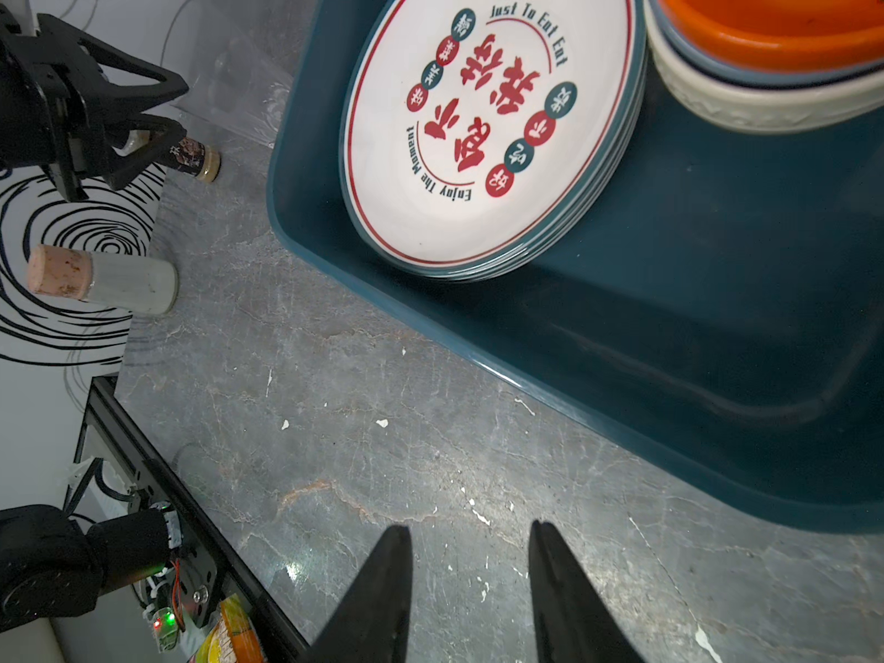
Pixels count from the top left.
With a forward move of 3.8 cm, do the fingertips end up beyond where they'd be level with the cream bowl near (x=782, y=104)?
=> no
Along the horizontal axis, is the end effector right of the orange bowl near (x=810, y=29)?
=> no
Along the horizontal axis, is the cream bowl near (x=782, y=104) right of the end effector?
=> yes
